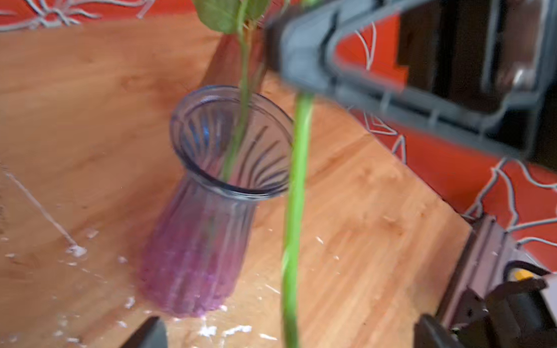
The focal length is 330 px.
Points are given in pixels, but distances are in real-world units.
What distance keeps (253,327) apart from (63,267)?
0.682ft

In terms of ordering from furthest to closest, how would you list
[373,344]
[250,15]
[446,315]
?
[446,315]
[373,344]
[250,15]

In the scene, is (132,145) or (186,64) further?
(186,64)

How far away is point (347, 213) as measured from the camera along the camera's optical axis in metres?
0.551

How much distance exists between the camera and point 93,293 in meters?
0.353

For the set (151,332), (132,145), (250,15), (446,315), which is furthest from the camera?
(446,315)

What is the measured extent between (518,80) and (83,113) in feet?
1.679

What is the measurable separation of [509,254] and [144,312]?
0.650m

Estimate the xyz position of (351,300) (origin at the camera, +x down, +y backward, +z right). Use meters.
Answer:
(0.155, -0.460, 0.099)

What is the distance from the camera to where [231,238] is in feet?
0.946

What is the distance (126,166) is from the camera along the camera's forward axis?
450 millimetres

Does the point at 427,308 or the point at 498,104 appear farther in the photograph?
the point at 427,308

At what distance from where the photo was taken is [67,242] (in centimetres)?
37.0

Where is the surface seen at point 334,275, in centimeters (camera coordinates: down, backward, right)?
(12.8, -47.3, 7.7)

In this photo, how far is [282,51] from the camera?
8.9 cm

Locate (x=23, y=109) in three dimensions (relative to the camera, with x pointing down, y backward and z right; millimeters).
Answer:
(-81, -440, -334)

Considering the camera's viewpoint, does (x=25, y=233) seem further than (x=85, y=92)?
No

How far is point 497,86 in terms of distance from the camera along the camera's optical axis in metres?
0.099

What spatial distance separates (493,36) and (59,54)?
1.969 ft

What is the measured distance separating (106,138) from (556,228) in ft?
2.584

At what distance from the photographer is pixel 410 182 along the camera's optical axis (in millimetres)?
664

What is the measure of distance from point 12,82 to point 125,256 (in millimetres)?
291

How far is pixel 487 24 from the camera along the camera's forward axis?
0.097 m
